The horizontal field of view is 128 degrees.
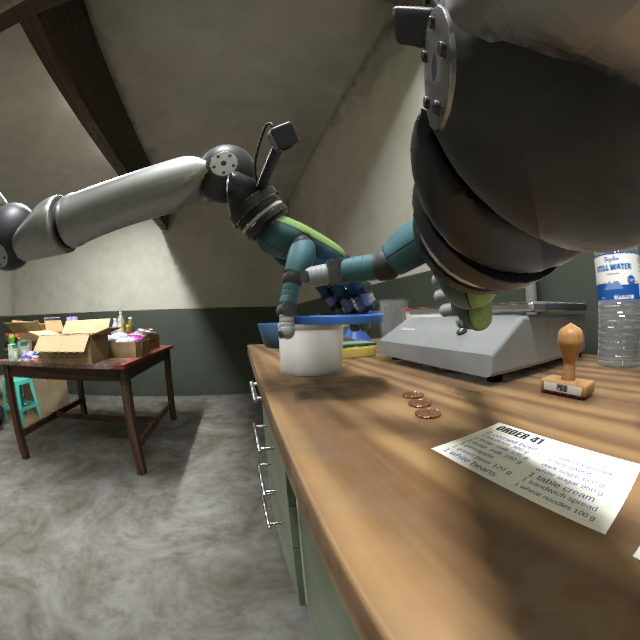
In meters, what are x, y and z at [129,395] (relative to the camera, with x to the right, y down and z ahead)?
(-1.090, 0.432, 1.354)

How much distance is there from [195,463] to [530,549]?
1992 millimetres

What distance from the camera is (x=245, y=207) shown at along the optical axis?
0.285m

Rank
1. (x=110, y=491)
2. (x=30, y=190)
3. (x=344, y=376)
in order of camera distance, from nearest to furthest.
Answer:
(x=344, y=376)
(x=110, y=491)
(x=30, y=190)

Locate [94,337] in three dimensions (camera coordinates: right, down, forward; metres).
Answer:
(-1.280, 0.099, 1.278)

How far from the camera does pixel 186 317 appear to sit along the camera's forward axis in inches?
129.48

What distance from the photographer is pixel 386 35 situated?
0.972 metres

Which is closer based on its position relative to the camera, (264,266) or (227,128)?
(227,128)

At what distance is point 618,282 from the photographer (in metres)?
0.260

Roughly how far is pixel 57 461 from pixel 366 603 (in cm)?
234.1

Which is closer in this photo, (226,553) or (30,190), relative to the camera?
(226,553)

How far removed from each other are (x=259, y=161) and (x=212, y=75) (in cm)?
123.5

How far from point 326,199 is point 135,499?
93.54 inches

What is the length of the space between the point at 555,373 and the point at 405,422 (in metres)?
0.287

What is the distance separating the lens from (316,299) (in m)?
2.440

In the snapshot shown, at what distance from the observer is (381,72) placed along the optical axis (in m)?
1.102

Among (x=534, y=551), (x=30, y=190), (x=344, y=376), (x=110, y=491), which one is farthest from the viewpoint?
(x=30, y=190)

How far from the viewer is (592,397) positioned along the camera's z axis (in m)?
0.195

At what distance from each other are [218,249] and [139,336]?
1.891 m

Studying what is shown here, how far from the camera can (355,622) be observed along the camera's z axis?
6.2 cm

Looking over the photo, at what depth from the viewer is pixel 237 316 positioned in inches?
136.60

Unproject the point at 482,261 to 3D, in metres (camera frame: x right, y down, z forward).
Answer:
(0.051, -0.018, 0.079)

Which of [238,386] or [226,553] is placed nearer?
[226,553]
